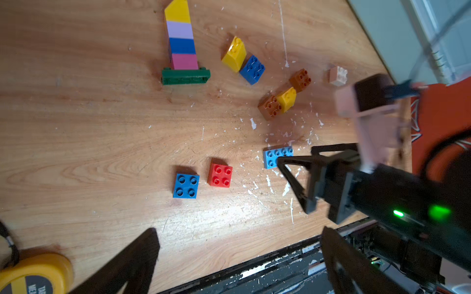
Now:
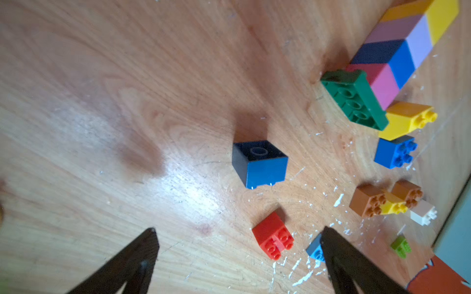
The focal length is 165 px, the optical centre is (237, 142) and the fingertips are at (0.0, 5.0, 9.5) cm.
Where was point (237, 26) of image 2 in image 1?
[97, 105]
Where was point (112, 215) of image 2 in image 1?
[117, 228]
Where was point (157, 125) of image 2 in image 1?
[100, 172]
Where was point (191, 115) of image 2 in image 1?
[112, 156]
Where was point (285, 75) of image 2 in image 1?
[140, 100]
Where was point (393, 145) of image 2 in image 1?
[244, 70]
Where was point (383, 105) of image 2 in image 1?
[194, 68]
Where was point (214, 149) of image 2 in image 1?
[138, 160]
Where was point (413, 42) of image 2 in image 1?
[174, 33]
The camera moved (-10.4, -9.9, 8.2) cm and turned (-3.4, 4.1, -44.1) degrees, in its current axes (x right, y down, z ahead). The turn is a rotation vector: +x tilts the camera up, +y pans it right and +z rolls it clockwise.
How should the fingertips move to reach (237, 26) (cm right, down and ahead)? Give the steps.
In image 1: (97, 105)
Lens distortion: small
Corrected for the turn = (97, 105) rotated by (3.4, -4.1, 44.1) degrees = (148, -7)
Disparity in x = 148 - 237 = -89 px
Pixels from centre = 148 - 237 = -89 px
Depth = (focal length · move right - pixels from centre · move ahead) / disparity = (165 · (-10.4) - (-89) · 8.2) / (-89) = (-1716 - (-729.8)) / (-89) = -986.2 / (-89) = 11.1 cm
Right of the camera ≈ 0.0 cm
Down from the camera ≈ -7.3 cm
From the fingertips = (right, down, depth) - fingertips = (0.0, -7.3, 11.1) - (0.0, 5.0, 9.5) = (0.0, -12.3, 1.6) cm
Between the fingers? no
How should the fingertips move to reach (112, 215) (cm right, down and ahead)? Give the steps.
In image 1: (117, 228)
Lens distortion: small
Corrected for the turn = (117, 228) rotated by (3.4, -4.1, 44.1) degrees = (76, 105)
Disparity in y = 105 - 215 = -110 px
Pixels from centre = 105 - 142 = -37 px
Depth = (focal length · move down - pixels from centre · move ahead) / disparity = (165 · (-9.9) - (-37) · 8.2) / (-110) = (-1633.5 - (-303.4)) / (-110) = -1330.1 / (-110) = 12.1 cm
Right of the camera ≈ -9.2 cm
Down from the camera ≈ 5.0 cm
From the fingertips = (right, down, depth) - fingertips = (-9.2, 5.0, 12.1) - (0.0, 5.0, 9.5) = (-9.2, 0.0, 2.6) cm
Between the fingers? no
